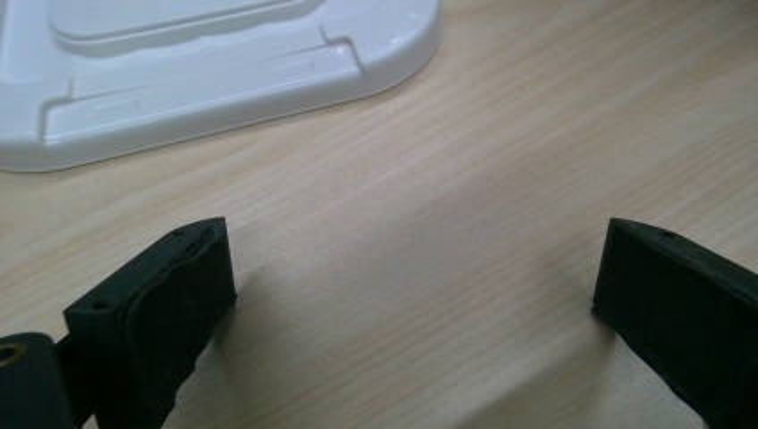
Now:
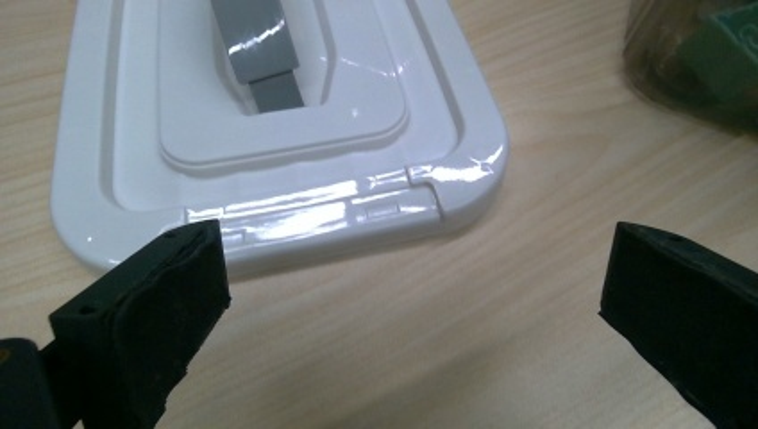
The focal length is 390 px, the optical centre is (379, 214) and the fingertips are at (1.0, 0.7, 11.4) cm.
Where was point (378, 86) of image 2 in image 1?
out of view
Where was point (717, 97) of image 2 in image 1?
out of view
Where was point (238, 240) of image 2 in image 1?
[131, 110]
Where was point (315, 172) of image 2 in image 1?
[223, 45]
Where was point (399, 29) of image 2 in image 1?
out of view
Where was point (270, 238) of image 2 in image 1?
[167, 107]
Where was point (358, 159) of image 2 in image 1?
[272, 30]
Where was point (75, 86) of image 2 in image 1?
out of view
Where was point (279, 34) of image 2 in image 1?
out of view
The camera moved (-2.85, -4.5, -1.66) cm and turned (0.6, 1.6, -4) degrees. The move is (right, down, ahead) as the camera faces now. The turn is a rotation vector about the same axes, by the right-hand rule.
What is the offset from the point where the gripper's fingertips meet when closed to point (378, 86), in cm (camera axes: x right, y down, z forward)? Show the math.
In image 1: out of view, so can't triangulate
Depth by eye ≈ 16.3 cm
Right of the camera = (x - centre x) * depth / focal length = (378 - 379) * 16.3 / 390 = 0.0 cm
Down from the camera = (y - centre y) * depth / focal length = (86 - 214) * 16.3 / 390 = -5.3 cm
Offset = (right, down, depth) - fingertips = (0.0, -5.3, 16.3) - (1.0, 0.7, 11.4) = (-1.0, -6.0, 4.9) cm
If I closed now, would that point be between the fingertips? no
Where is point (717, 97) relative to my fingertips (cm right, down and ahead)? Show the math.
In image 1: out of view, so can't triangulate
Depth by eye ≈ 17.4 cm
Right of the camera ≈ 15.3 cm
Down from the camera ≈ -5.3 cm
Offset = (right, down, depth) - fingertips = (15.3, -5.3, 17.4) - (1.0, 0.7, 11.4) = (14.3, -6.0, 6.0) cm
If I closed now, would that point be between the fingertips? no
